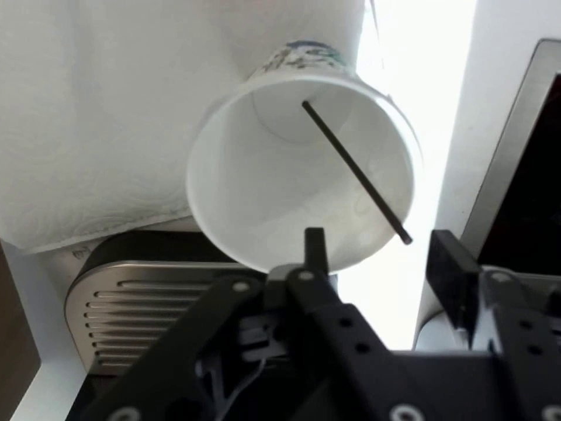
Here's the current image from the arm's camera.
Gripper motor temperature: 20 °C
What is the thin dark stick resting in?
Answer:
Cup
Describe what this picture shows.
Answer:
A robot's black gripper is near a white cup with a thin dark stick in it, beside a white paper-like sheet and a silver slotted metal object.
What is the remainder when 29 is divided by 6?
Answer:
5
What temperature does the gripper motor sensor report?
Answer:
20 °C
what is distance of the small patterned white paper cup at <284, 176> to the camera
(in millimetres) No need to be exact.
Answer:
The small patterned white paper cup at <284, 176> sits about 237 mm away.
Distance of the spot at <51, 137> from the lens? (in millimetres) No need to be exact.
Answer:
Maybe 273 mm.
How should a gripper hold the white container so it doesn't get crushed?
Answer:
Gently, with light force
